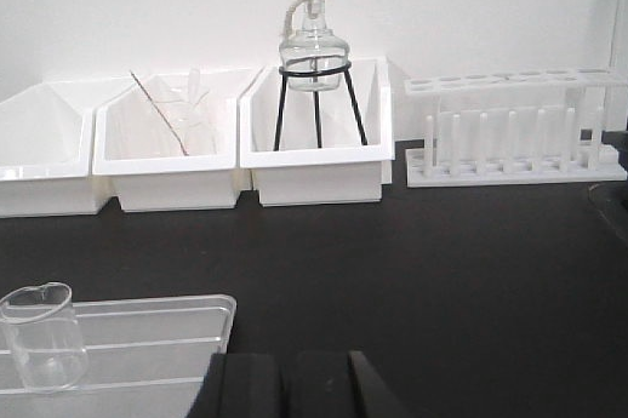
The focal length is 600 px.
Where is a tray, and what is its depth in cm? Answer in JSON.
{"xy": [149, 345], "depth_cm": 42.8}
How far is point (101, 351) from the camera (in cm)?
42.7
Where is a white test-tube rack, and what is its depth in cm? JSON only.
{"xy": [502, 127], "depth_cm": 64.9}
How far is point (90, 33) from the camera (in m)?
0.799
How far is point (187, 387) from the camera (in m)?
0.382
